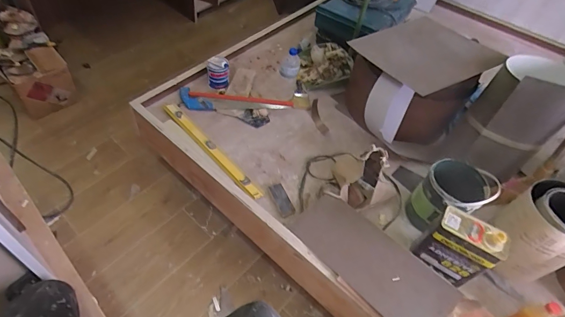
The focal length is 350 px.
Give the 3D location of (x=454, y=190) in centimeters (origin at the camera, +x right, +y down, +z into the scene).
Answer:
(52.4, 9.7, 115.4)

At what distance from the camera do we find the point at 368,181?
1.27 metres

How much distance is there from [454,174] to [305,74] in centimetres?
73.5

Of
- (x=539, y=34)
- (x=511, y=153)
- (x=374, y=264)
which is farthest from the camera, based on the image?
(x=539, y=34)

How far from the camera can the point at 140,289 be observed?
129.4cm

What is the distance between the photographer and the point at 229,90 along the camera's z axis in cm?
144.0

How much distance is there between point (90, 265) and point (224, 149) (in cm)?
66.4

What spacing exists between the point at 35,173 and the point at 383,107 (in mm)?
1387

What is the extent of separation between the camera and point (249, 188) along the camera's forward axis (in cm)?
122.0

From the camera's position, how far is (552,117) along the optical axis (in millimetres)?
1081

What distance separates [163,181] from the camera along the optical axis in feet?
4.93

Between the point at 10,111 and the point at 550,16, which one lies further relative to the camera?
the point at 550,16

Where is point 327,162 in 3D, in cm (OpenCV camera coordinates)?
(16.4, 1.4, 135.0)

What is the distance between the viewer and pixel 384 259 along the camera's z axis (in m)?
1.08

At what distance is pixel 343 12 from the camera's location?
5.176 feet

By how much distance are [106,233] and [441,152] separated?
133.3cm

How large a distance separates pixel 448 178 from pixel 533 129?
274mm

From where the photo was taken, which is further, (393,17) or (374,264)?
(393,17)

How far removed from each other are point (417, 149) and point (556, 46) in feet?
3.21

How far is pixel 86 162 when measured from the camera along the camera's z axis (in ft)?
4.72

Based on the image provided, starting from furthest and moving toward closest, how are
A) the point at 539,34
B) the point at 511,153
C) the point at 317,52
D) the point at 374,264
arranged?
the point at 539,34
the point at 317,52
the point at 511,153
the point at 374,264

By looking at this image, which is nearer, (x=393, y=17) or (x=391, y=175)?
(x=391, y=175)

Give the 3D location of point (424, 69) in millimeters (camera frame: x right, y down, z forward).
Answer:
(463, -296, 1204)
